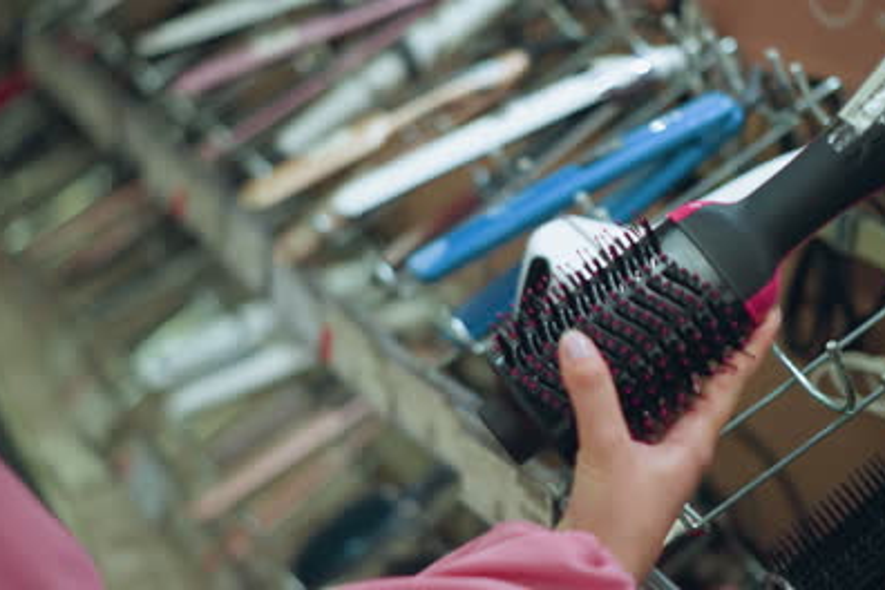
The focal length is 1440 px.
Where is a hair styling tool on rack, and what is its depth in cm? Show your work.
Pixel: (492, 132)
Edges: (313, 222), (671, 48)
Span in the image = √((671 - 313)² + (222 - 48)²) = 398 px
Actual span ≈ 25.6 cm
Depth = focal length · actual span / span in the image = 1440 · 25.6 / 398 = 92.6 cm
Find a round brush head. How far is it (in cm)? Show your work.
Pixel: (629, 334)
Edges: (481, 412), (722, 287)
Span in the image = √((722 - 481)² + (412 - 287)²) = 271 px
Actual span ≈ 12.6 cm
Depth = focal length · actual span / span in the image = 1440 · 12.6 / 271 = 67.0 cm
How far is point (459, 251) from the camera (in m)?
0.83
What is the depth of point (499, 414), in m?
0.71
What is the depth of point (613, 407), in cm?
64.8
